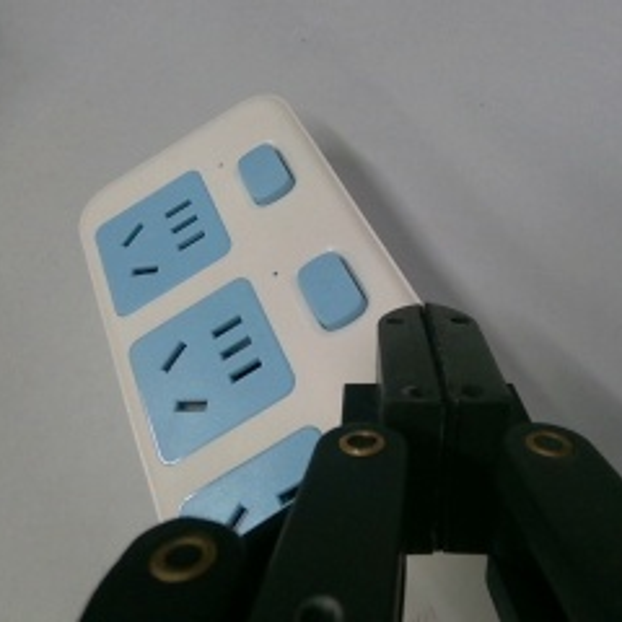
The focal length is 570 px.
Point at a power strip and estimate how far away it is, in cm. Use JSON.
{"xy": [250, 281], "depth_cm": 13.3}
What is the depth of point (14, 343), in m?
0.190
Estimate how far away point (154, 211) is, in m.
0.154
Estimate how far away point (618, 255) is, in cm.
14.1
